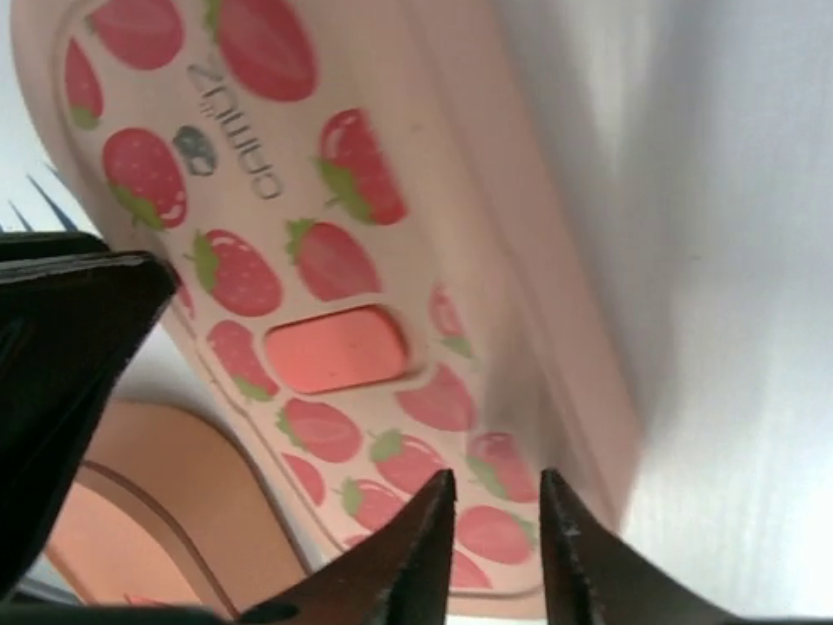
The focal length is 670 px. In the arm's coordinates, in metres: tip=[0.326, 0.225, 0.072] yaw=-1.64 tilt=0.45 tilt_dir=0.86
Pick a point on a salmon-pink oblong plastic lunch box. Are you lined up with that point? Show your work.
Salmon-pink oblong plastic lunch box: pixel (317, 143)
Where the gripper would land: (505, 458)
Offset right in the picture ≈ -0.038 m
Offset up in the picture ≈ 0.069 m
Picture right, in the arm's axes = (cos(yaw), sin(yaw)) = (cos(-1.64), sin(-1.64)) = (-0.069, -0.998)
Picture up, in the arm's axes = (-sin(yaw), cos(yaw)) = (0.998, -0.069)
Move = offset right × picture right + offset up × picture up = -0.038 × (-0.069, -0.998) + 0.069 × (0.998, -0.069) = (0.071, 0.033) m
Target = tip + move = (0.326, 0.225) + (0.071, 0.033) = (0.397, 0.258) m
Length of the move = √(0.071² + 0.033²) = 0.078 m
Lined up (within 0.02 m)? 0.078 ≥ 0.02, so no
